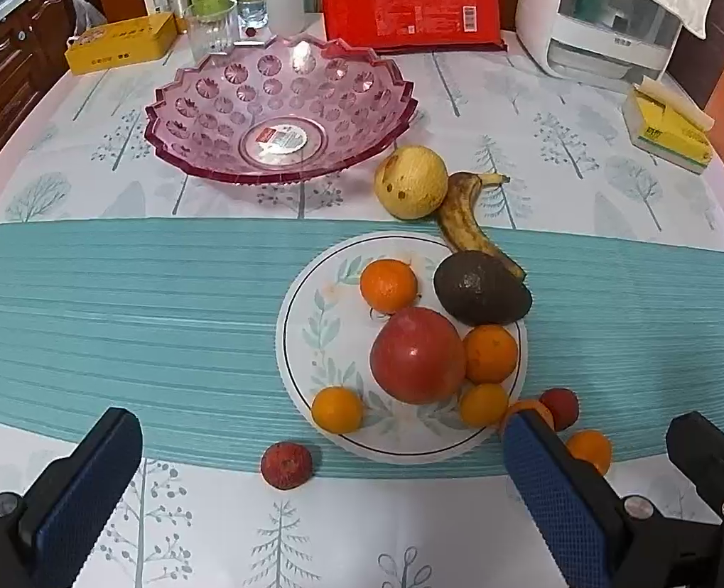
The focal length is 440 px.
Looking at this photo, what's the depth of the yellow tissue pack @ x=669, y=128? Roughly is fine. Tell me briefly. Close to 47 cm.
Which would the camera see as farther away: the yellow pear @ x=411, y=182 or the red packet @ x=410, y=1? Tell me briefly. The red packet sits farther back.
How long would a straight line from the banana @ x=467, y=221 to the white plate @ x=314, y=320 be? Roughly is fine. Tell me briefly. 16 cm or so.
How far from the point at x=439, y=8 is the yellow pear @ x=411, y=182? Roughly is fine. Tell me briefly. About 38 cm apart.
closer to camera: the point at x=614, y=229 or the white plate @ x=314, y=320? Tell me briefly. It looks like the white plate @ x=314, y=320 is nearer.
The point at x=258, y=129 closer than the banana @ x=467, y=221? No.
Work out which of the red apple @ x=417, y=354 and the yellow tin @ x=122, y=43 is closer to the camera. Tell me briefly. That's the red apple.
